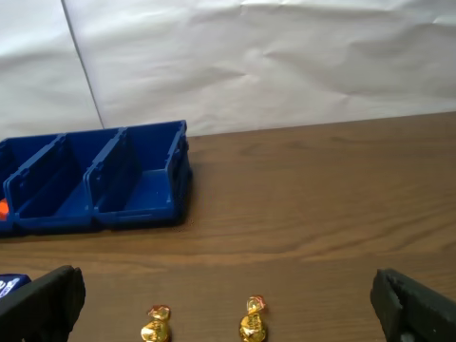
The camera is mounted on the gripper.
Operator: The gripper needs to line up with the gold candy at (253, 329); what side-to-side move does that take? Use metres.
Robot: Approximately 0.016 metres right.
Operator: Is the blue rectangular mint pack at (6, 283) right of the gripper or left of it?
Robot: Pretty sure it's left.
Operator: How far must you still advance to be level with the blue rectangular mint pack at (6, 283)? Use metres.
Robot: Around 0.140 metres forward.
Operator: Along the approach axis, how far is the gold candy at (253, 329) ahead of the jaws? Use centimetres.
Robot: 8.8 centimetres ahead.
